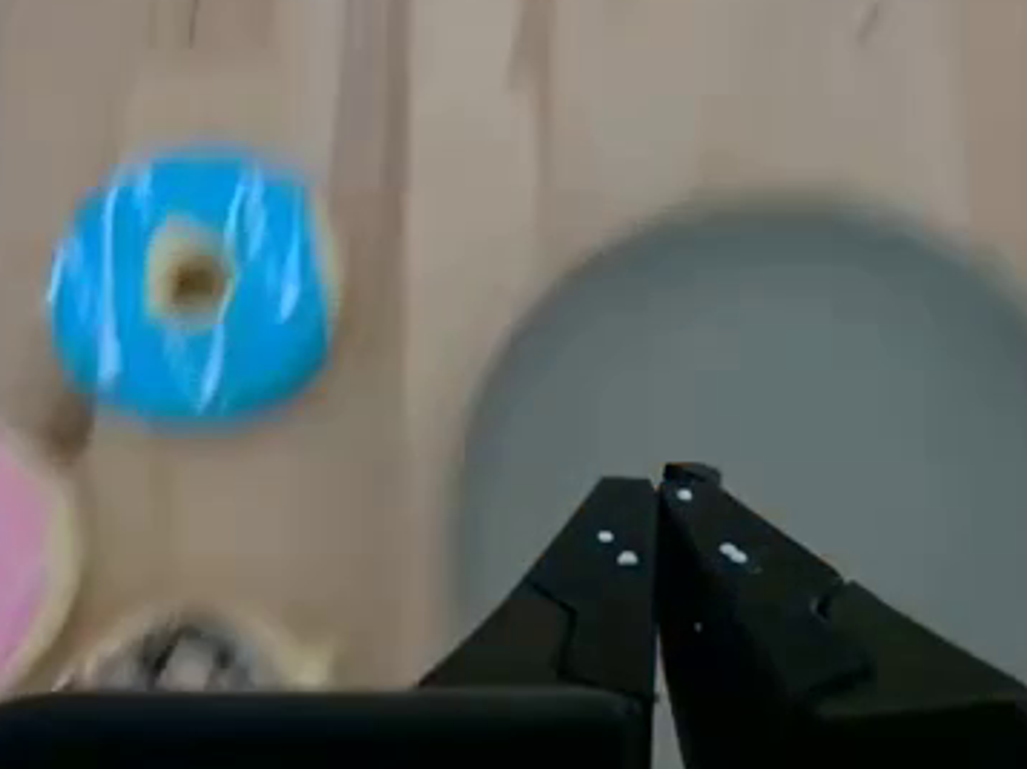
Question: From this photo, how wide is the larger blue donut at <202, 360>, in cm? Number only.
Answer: 7.9

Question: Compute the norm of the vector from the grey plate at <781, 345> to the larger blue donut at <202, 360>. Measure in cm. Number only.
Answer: 17.1

